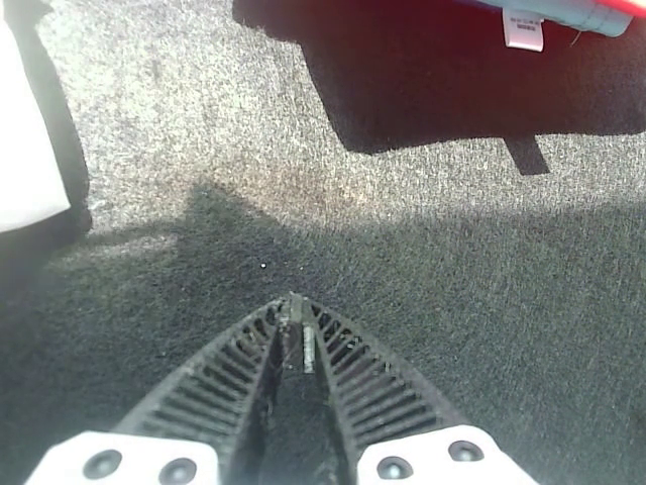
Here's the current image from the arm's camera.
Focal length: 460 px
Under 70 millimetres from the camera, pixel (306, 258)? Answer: nope
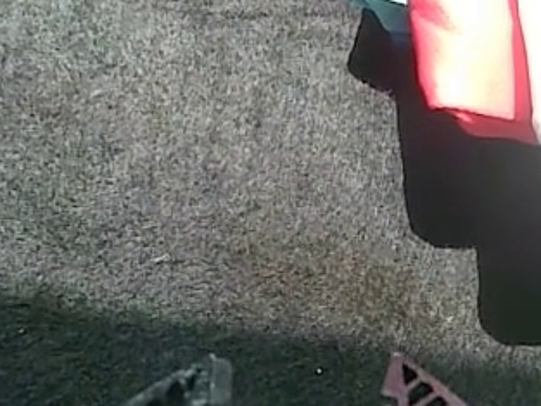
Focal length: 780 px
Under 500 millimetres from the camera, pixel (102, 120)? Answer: yep
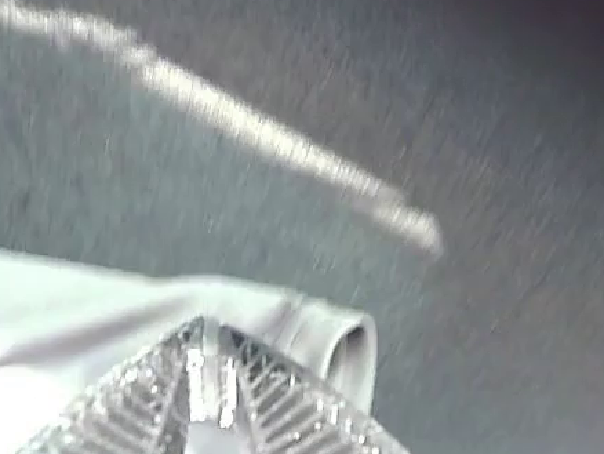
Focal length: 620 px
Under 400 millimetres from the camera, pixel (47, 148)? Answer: yep
